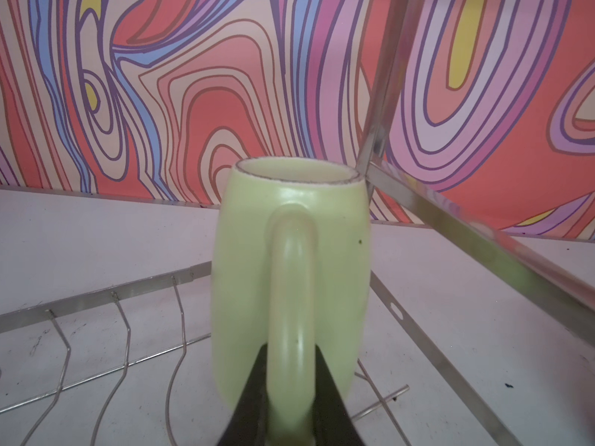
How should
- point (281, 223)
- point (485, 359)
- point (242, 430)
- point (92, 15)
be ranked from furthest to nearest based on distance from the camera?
1. point (92, 15)
2. point (485, 359)
3. point (281, 223)
4. point (242, 430)

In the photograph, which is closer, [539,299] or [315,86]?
[539,299]

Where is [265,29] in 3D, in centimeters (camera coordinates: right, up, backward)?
(-3.9, 21.6, -29.4)

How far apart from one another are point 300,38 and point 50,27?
30.9 centimetres

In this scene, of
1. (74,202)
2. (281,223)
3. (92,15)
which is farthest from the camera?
(74,202)

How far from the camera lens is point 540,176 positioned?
1.243ft

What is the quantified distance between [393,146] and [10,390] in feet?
1.479

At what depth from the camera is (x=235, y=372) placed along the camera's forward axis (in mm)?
103

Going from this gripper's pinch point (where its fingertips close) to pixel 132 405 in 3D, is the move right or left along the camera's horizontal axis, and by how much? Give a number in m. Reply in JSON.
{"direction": "left", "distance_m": 0.116}

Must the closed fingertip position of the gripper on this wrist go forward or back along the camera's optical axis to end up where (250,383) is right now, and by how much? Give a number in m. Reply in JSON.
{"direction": "back", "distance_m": 0.022}

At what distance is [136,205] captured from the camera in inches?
14.46

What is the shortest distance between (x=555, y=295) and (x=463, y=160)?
1.096ft

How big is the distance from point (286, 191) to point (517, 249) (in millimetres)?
98

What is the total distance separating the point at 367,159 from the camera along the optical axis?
0.167 metres

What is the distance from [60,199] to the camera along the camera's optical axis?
0.360 m

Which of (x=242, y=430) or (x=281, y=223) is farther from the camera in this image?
(x=281, y=223)

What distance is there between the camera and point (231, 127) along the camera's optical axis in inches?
13.89

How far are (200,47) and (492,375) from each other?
1.449ft

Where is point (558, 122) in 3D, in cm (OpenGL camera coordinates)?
(34.5, 12.5, -34.1)

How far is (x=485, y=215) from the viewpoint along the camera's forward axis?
16.26 inches

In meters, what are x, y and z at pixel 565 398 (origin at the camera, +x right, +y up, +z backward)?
(0.216, -0.133, -0.212)

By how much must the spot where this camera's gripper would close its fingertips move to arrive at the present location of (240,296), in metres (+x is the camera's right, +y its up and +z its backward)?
(-0.018, 0.023, -0.002)

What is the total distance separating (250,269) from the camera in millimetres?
94

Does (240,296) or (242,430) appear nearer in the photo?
(242,430)

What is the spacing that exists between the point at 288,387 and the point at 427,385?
0.644 ft

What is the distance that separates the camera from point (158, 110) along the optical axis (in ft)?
1.119

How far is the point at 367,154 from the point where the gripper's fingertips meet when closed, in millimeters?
127
